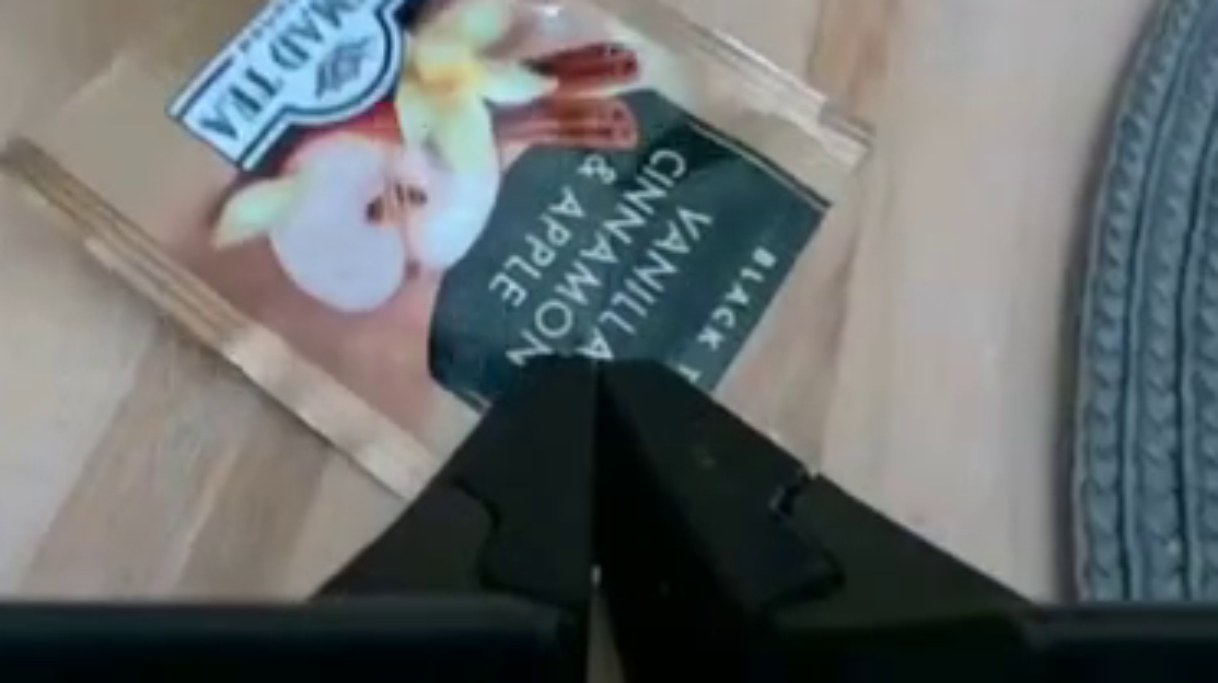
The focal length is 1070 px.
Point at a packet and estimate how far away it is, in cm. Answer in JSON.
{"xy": [425, 162], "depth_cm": 12.2}
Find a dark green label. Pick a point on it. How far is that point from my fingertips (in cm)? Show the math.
Where the fingertips would meet: at (587, 377), depth ≈ 10.9 cm
Dark green label: at (628, 261), depth ≈ 11.5 cm
Ahead = object depth - fingertip depth = 11.5 - 10.9 = 0.6 cm
Right of the fingertips ≈ 0.5 cm
Down from the fingertips ≈ -1.2 cm
Total distance = √(ahead² + right² + down²) = √(0.6² + 0.5² + (-1.2)²) = 1.4 cm
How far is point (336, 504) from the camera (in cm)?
10.3
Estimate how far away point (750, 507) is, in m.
0.070
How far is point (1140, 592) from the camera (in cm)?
9.6
